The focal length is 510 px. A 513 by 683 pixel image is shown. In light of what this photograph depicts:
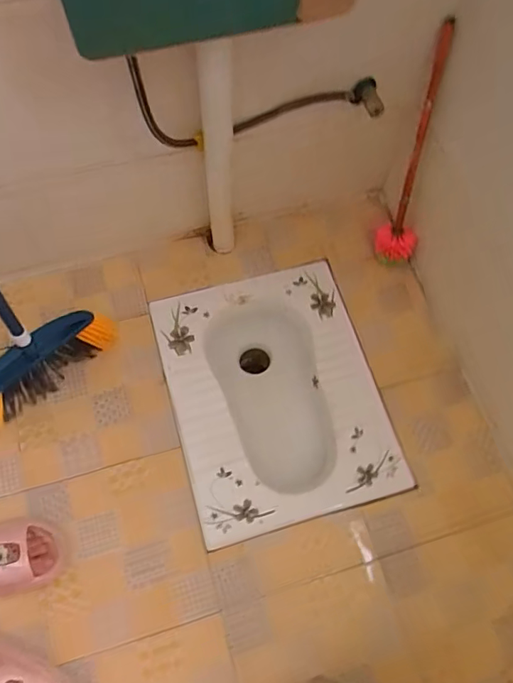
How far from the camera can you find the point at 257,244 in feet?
3.59

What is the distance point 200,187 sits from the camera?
1001 mm

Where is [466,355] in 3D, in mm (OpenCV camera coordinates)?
(416, 27, 1006)

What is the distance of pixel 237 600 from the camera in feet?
2.85

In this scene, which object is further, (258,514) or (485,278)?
(485,278)

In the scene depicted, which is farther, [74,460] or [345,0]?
[74,460]

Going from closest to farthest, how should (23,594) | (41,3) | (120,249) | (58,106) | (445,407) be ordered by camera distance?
1. (41,3)
2. (58,106)
3. (23,594)
4. (445,407)
5. (120,249)

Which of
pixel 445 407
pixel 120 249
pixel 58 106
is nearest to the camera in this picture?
pixel 58 106

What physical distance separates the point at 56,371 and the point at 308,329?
0.51 metres

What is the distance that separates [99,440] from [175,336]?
250mm

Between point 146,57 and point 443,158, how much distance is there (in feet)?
1.92

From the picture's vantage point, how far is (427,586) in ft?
2.89

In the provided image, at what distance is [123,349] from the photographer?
1.02 metres

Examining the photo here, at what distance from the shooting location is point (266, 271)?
1.10 metres

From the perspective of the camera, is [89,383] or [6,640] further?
[89,383]

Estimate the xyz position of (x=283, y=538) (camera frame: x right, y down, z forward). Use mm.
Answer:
(48, 352, 906)

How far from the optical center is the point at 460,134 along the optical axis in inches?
36.86

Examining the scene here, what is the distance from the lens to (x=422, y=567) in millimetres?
894

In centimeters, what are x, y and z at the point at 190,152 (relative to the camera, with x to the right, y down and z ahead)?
(-11.5, -33.2, 89.0)

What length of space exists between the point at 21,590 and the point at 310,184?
3.097 ft

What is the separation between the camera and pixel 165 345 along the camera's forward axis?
3.381 ft

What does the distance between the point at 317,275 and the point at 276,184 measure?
0.21 metres

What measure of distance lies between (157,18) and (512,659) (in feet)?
3.42
